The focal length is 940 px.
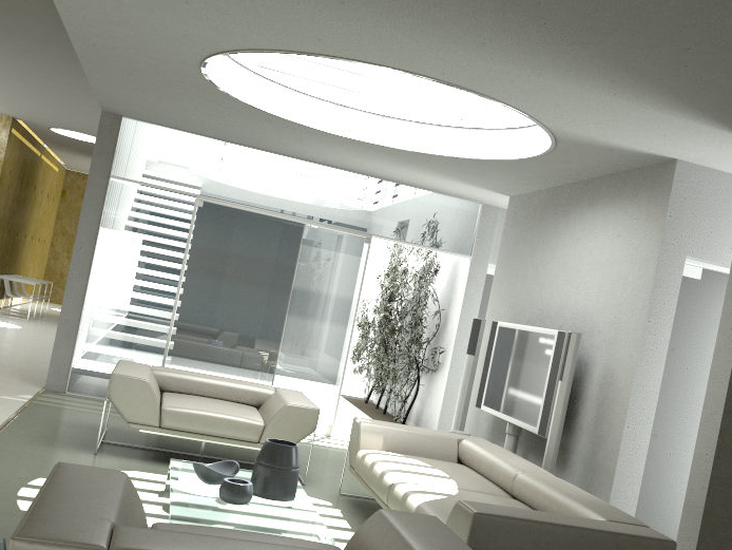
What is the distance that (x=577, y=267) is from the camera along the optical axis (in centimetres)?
719

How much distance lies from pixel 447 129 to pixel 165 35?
105 inches

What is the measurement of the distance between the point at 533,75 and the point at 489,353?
361 cm

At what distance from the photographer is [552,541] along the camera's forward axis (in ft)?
13.3

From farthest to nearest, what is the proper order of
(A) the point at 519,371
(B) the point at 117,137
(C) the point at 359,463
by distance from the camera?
(B) the point at 117,137, (A) the point at 519,371, (C) the point at 359,463

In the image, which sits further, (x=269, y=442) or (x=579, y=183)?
(x=579, y=183)

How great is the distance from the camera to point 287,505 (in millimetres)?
5122

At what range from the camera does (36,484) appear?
538cm

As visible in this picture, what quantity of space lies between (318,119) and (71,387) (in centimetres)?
366

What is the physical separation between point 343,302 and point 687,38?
19.9 ft

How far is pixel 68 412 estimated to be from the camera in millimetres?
8008

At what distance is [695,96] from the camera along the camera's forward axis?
15.1ft

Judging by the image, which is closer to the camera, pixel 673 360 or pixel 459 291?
pixel 673 360

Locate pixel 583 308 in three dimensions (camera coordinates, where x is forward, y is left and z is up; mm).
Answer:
(6915, -1631, -252)

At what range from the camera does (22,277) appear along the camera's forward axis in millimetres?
18883

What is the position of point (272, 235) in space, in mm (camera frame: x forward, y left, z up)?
(9431, 926, 386)

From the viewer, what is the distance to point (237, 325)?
9362mm

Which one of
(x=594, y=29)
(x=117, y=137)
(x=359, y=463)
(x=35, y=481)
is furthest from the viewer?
(x=117, y=137)

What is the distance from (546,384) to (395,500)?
2.02 m

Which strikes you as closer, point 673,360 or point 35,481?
point 35,481

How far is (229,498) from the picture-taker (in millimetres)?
4875

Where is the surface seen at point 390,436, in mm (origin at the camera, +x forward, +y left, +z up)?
(6452, -172, -1120)

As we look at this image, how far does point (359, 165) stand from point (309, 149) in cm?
57
